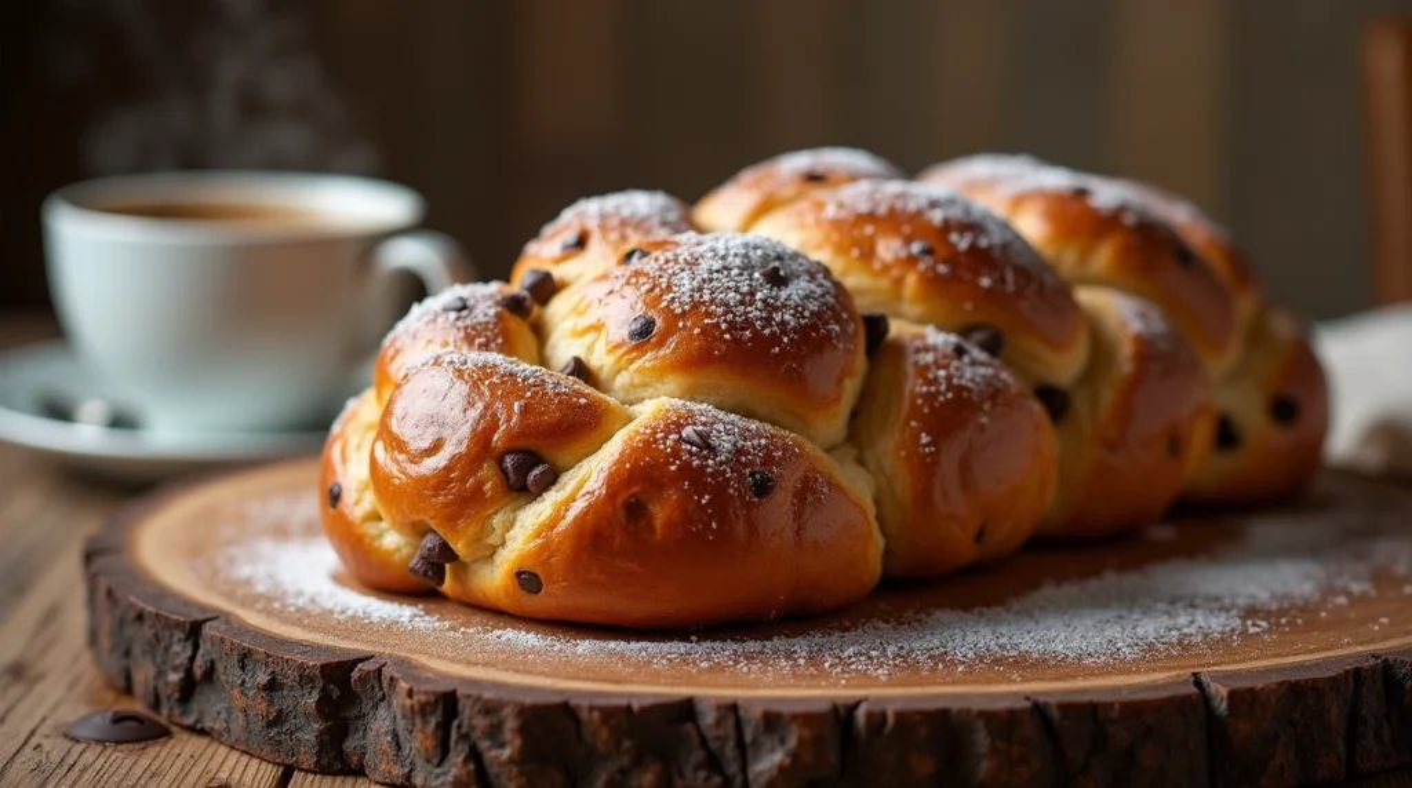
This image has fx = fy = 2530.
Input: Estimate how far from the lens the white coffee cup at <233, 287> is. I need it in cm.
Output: Approximately 68.4cm
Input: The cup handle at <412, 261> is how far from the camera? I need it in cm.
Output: Approximately 70.6cm
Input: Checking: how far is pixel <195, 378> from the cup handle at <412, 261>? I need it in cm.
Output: Approximately 6.8cm
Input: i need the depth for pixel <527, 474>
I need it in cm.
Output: Approximately 47.3cm
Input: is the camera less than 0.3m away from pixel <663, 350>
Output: No
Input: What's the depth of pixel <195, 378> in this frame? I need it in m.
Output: Approximately 0.692m
